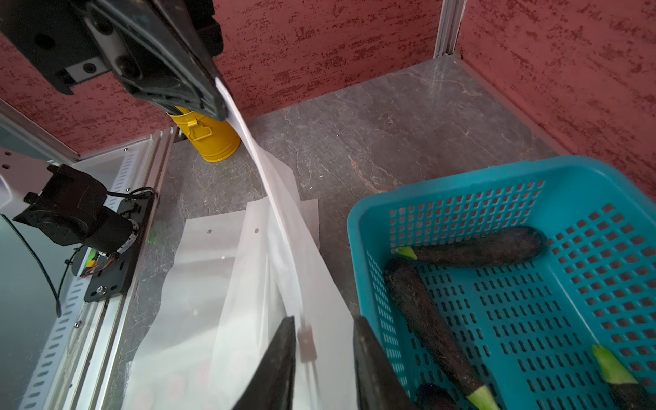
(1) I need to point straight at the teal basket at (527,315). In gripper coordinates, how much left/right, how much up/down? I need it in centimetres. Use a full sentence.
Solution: Aligning the claw with the teal basket at (527,315) in the end effector's frame takes 22.6 cm right and 13.4 cm down.
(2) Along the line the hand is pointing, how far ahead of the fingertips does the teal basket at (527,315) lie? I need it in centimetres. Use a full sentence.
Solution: Moving straight along its axis, the tool tip reaches the level of the teal basket at (527,315) after 11.6 cm.
